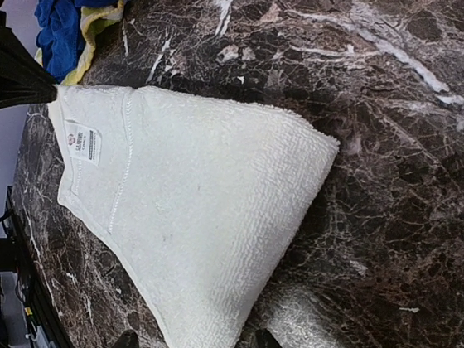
Along the image's horizontal axis, which side of the jaws does the label fall on? Format: JSON
=> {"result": "left"}
Lateral alignment with the yellow towel at 96,20: which direction should the gripper move? Format: JSON
=> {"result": "left"}
Should the gripper move down or up in the image if it needs to back off from the label? Format: JSON
=> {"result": "down"}
With respect to the picture, does the label head down or up to reach the yellow towel at 96,20? Format: JSON
=> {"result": "up"}
